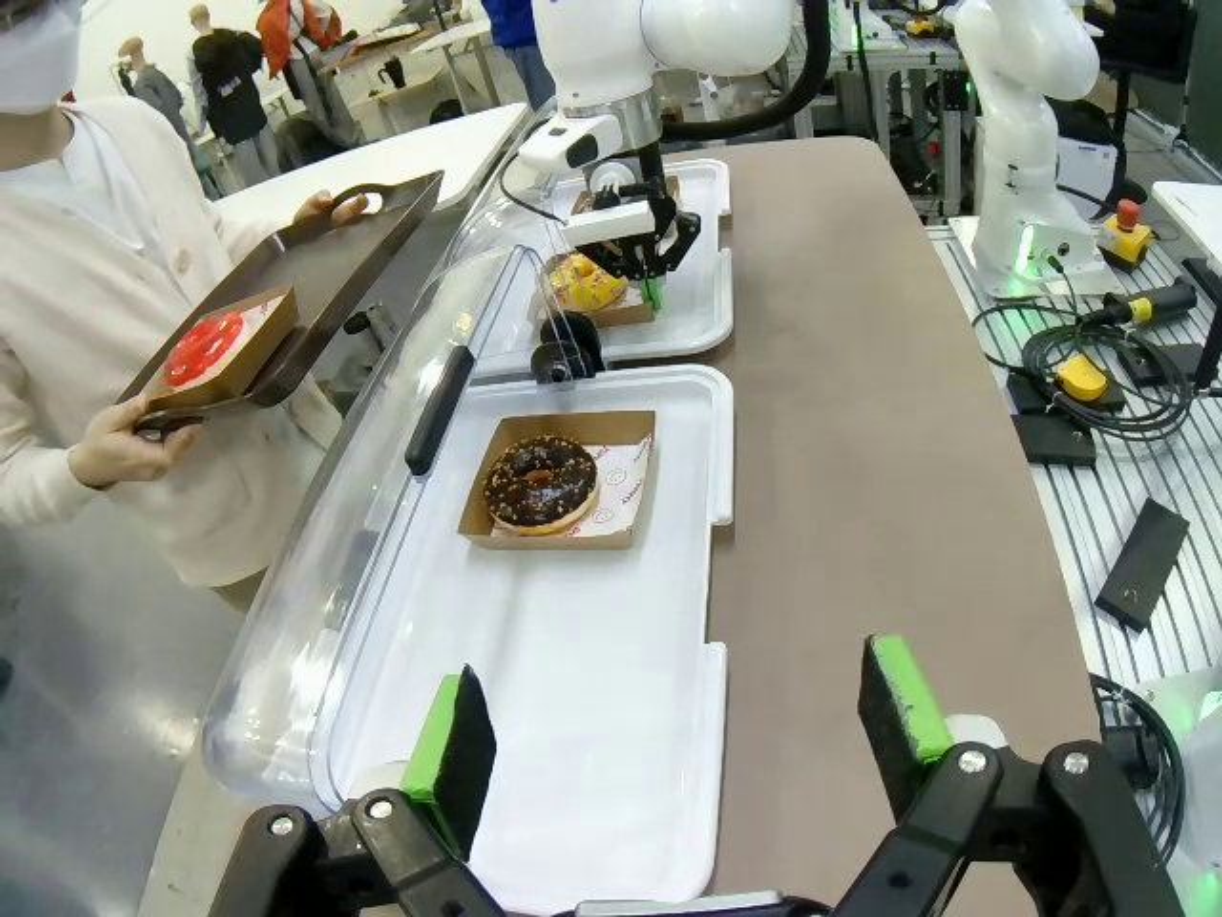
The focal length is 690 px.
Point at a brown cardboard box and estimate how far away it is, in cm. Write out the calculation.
Pixel: (613, 428)
Endpoints: (474, 480), (646, 480)
Size in pixels = 646 - 474 = 172 px
Actual size ≈ 14.2 cm
Distance = focal length · actual size / size in pixels = 690 · 14.2 / 172 = 57.0 cm
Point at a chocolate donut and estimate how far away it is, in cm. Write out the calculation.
Pixel: (541, 486)
Endpoints: (484, 485), (596, 485)
Size in pixels = 596 - 484 = 112 px
Actual size ≈ 9.2 cm
Distance = focal length · actual size / size in pixels = 690 · 9.2 / 112 = 56.7 cm
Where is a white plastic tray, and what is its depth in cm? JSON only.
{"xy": [592, 658], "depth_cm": 45.9}
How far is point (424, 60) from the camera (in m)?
3.464
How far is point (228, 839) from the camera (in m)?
1.249
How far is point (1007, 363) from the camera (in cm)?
76.2
